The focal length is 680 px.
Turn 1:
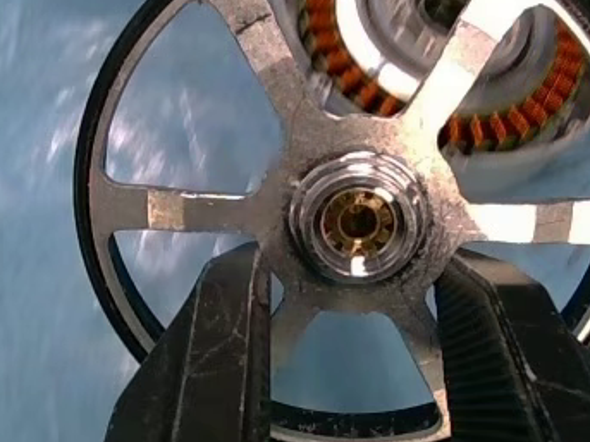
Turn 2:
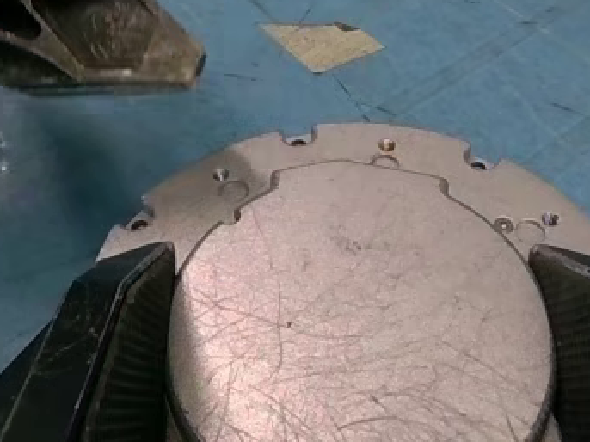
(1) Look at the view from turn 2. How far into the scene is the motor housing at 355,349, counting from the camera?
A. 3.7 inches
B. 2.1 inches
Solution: A.
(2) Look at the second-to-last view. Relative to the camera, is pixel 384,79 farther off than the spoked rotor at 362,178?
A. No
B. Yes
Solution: B.
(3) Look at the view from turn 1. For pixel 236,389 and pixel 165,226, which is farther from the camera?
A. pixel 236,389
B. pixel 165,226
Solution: B.
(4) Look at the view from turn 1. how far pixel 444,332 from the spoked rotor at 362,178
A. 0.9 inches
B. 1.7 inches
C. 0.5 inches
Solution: A.
